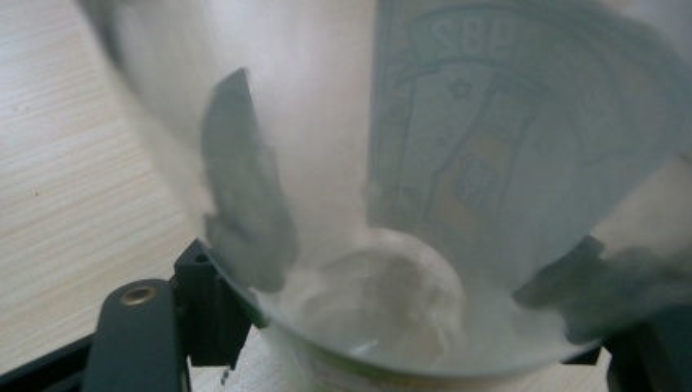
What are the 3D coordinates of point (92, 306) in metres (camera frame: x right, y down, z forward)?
(-0.097, 0.042, 0.135)

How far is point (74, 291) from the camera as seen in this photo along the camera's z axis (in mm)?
138

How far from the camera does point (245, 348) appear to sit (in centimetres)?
11.4

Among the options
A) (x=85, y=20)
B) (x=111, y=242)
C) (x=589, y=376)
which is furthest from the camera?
(x=85, y=20)

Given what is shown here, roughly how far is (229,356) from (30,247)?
0.137m

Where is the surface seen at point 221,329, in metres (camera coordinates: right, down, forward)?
(-0.024, 0.026, 0.068)

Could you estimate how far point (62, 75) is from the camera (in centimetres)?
21.9

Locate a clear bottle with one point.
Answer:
[425, 203]

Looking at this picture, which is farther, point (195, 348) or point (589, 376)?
point (589, 376)

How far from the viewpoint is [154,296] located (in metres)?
0.063

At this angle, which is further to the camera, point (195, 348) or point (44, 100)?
point (44, 100)

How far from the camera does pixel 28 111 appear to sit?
0.200 metres

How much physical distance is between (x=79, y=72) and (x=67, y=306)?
0.160 meters

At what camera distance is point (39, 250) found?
148 millimetres

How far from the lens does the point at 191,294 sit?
67 millimetres

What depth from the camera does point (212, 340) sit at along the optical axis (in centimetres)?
6.8

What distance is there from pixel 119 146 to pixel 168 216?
5.8 centimetres

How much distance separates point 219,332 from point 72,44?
0.882 feet
